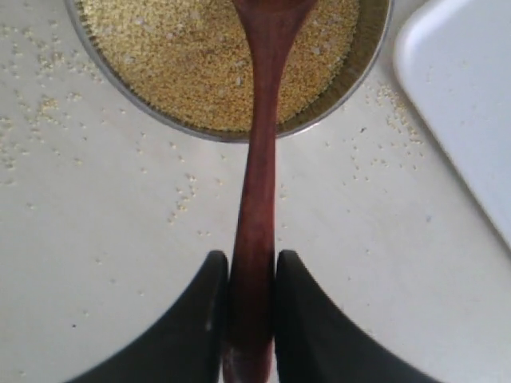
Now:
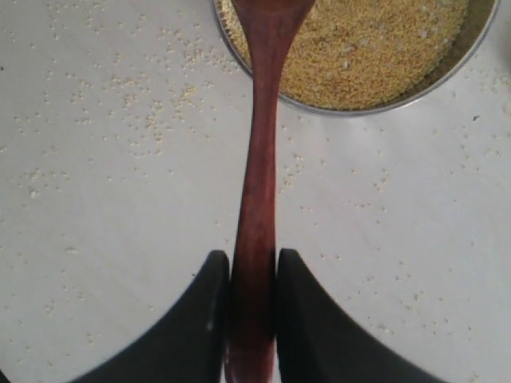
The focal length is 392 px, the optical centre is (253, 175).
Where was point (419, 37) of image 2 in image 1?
[312, 53]
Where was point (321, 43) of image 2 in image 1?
[209, 56]
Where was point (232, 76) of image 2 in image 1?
[105, 87]
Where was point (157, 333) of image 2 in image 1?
on the gripper
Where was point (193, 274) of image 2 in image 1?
[71, 326]
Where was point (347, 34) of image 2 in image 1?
[238, 47]
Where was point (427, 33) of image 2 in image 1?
[320, 49]
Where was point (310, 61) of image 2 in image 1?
[199, 77]
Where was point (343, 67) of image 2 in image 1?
[236, 84]
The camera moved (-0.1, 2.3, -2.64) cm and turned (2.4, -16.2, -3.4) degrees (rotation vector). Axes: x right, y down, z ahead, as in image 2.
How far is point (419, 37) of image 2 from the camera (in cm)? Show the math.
Same point in image 1: (312, 53)
Lens distortion: small
Corrected for the turn = (312, 53) rotated by (-2.4, 16.2, 3.4) degrees = (440, 68)
Parallax in y = 68 − 37 = 31 px
Pixels from centre = 68 − 175 = -107 px
Depth = (focal length × move down − pixels from centre × move ahead) ÷ parallax = (392 × 2.3 − (-107) × (-2.64)) ÷ 31 = (901.6 − 282.48) ÷ 31 = 619.12 ÷ 31 = 20.0 cm
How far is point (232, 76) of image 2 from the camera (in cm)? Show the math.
Same point in image 1: (105, 87)
Lens distortion: small
Corrected for the turn = (105, 87) rotated by (-2.4, 16.2, 3.4) degrees = (227, 104)
Parallax in y = 104 − 76 = 28 px
Pixels from centre = 104 − 175 = -71 px
Depth = (focal length × move down − pixels from centre × move ahead) ÷ parallax = (392 × 2.3 − (-71) × (-2.64)) ÷ 28 = (901.6 − 187.44) ÷ 28 = 714.16 ÷ 28 = 25.5 cm
